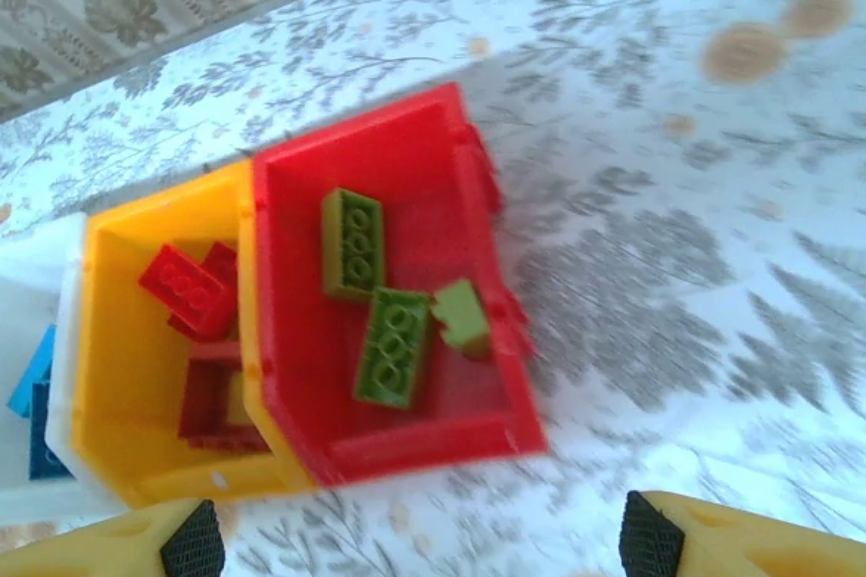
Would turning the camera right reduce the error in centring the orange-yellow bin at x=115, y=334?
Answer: No
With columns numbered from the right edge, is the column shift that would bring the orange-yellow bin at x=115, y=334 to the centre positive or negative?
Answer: Negative
